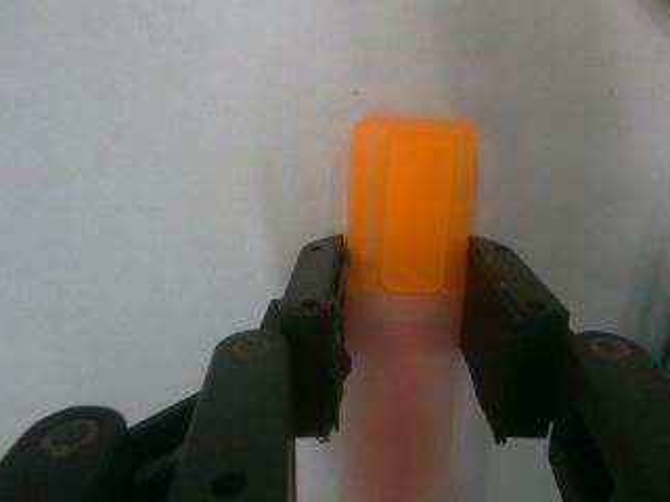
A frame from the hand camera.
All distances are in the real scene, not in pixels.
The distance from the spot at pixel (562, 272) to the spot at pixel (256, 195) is 7.6 cm.
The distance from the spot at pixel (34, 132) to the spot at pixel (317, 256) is 7.0 cm.
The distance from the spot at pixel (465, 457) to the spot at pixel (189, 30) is 12.2 cm.
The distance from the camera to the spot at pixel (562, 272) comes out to 11.0 cm.
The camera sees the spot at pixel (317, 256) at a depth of 8.5 cm.
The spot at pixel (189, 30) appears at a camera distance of 10.0 cm.
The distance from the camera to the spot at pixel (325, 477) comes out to 11.5 cm.
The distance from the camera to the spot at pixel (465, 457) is 11.7 cm.
